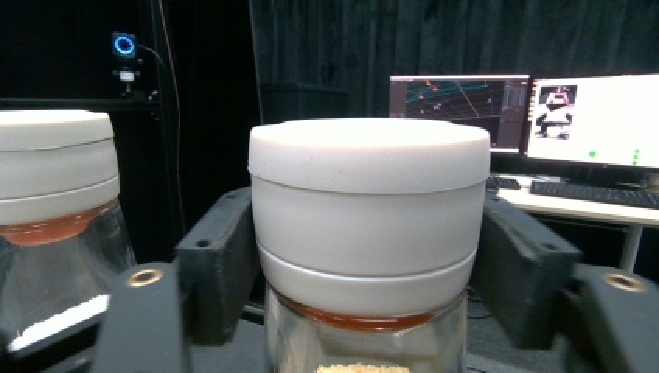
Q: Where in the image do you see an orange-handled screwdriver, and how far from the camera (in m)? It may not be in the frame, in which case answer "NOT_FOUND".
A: NOT_FOUND
Q: From the camera's point of view, is the spot at (x=624, y=30) or the spot at (x=145, y=55) farther away? Reply in plain English.
A: Of the spot at (x=145, y=55) and the spot at (x=624, y=30), the one sitting further away is the spot at (x=624, y=30).
Q: Find the white-powder jar. Give the pixel, then the depth in m. It may not be in the frame, in which case answer "NOT_FOUND".
A: (x=53, y=179), 0.1 m
